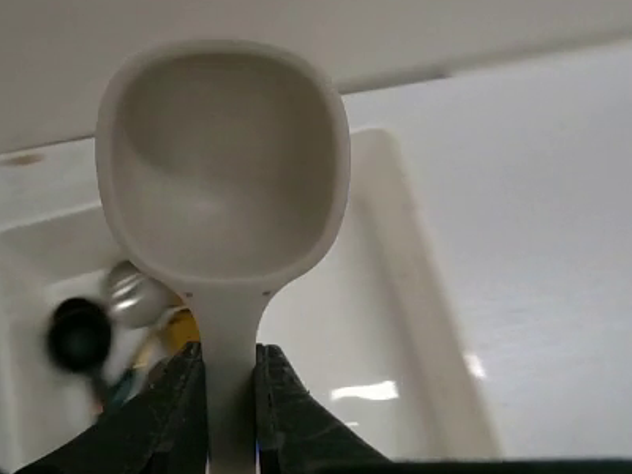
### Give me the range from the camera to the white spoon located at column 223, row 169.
134 mm or so.

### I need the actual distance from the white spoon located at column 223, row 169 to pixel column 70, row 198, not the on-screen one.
405 mm

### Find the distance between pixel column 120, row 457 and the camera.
Estimated at 76 mm.

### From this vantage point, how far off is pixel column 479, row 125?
Around 529 mm.

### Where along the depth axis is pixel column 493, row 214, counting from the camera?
Maybe 502 mm.

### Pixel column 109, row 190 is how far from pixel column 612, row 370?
Around 440 mm.

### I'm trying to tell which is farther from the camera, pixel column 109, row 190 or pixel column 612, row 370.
Pixel column 612, row 370 sits farther back.

